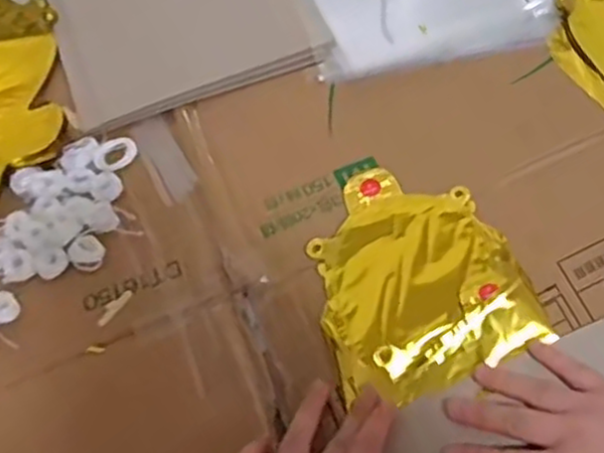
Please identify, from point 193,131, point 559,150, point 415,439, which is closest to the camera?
point 415,439

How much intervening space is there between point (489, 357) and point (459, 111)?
0.631ft

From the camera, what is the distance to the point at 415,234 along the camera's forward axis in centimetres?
49.7

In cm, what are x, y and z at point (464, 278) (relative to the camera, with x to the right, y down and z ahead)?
(11.3, 3.7, 47.9)

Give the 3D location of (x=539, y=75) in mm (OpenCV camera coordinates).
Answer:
(196, -125, 546)

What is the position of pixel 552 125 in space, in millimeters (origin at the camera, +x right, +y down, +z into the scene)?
(200, -80, 529)

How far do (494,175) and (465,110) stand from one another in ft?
0.19

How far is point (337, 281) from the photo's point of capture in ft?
1.63

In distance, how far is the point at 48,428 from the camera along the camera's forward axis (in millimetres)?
482

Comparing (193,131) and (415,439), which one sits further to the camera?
(193,131)

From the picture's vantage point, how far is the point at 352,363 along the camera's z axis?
470mm

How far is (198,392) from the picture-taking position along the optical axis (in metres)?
0.48

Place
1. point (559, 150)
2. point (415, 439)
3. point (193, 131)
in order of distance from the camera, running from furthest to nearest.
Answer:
point (193, 131), point (559, 150), point (415, 439)

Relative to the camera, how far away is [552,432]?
1.346 feet

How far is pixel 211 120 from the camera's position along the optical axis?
0.57 meters

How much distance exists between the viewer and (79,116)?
59.4 cm

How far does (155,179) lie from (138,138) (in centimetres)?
4.0

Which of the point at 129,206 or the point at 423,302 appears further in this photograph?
the point at 129,206

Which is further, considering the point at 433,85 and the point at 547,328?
the point at 433,85

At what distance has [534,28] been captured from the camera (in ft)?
1.81

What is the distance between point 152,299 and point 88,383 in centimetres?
6.2

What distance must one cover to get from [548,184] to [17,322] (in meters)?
0.38

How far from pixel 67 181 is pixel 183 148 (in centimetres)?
8.2
